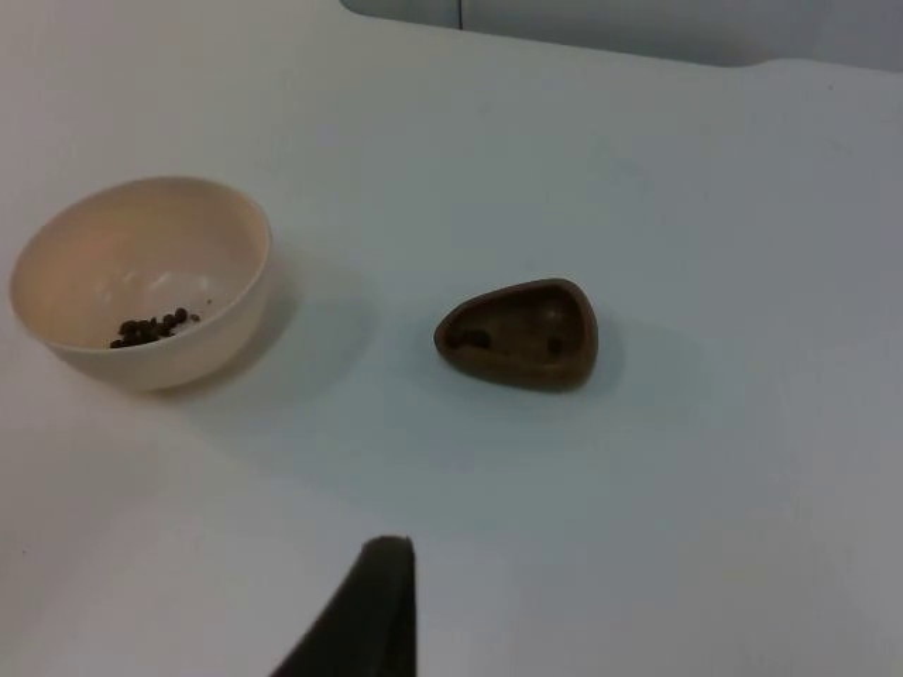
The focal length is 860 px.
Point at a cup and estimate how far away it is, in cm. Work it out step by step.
Location: (521, 334)
Endpoints: (433, 334), (597, 334)
Apparent span = 597 - 433 = 164 px
True span ≈ 9.5 cm
Depth = focal length * true span / apparent span = 860 * 9.5 / 164 = 49.8 cm
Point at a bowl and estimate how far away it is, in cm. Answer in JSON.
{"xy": [143, 279], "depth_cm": 55.4}
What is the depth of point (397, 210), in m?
0.607
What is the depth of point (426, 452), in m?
0.471
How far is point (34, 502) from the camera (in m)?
0.465
